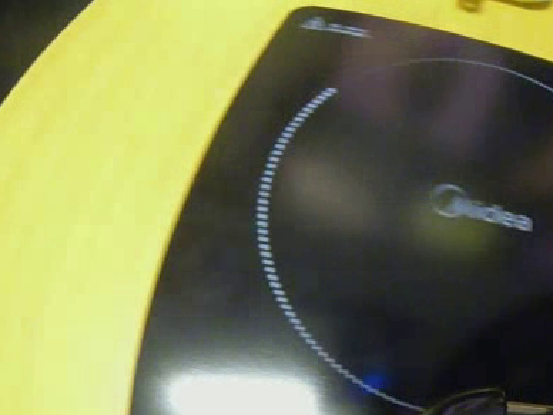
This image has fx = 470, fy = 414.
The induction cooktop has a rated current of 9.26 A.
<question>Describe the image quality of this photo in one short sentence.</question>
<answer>The photo is blurry, with a bright glare reflected near the bottom.</answer>
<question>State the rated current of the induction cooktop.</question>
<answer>9.26 A</answer>
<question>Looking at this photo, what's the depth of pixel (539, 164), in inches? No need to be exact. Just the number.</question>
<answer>8</answer>
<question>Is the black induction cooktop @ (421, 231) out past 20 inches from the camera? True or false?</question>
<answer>false</answer>
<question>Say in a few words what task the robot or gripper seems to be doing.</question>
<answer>Possibly working at a cooktop</answer>
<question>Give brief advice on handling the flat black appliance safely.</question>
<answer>Check it's cool before touching</answer>
